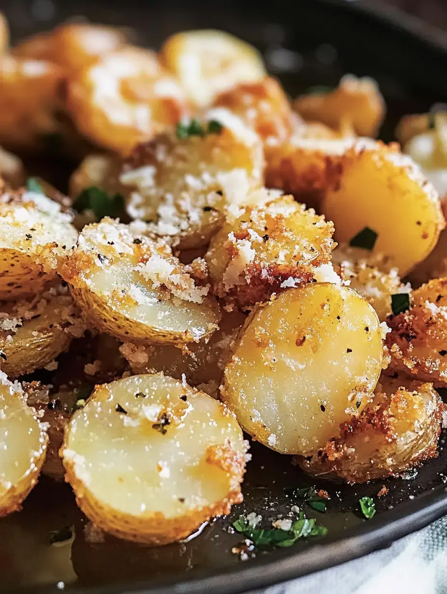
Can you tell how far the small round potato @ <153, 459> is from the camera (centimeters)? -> 18.4 centimeters
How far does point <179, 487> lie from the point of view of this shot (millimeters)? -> 182 millimeters
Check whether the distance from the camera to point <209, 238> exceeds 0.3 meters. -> no
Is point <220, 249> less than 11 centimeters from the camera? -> no
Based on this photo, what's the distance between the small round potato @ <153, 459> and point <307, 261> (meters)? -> 0.052 meters
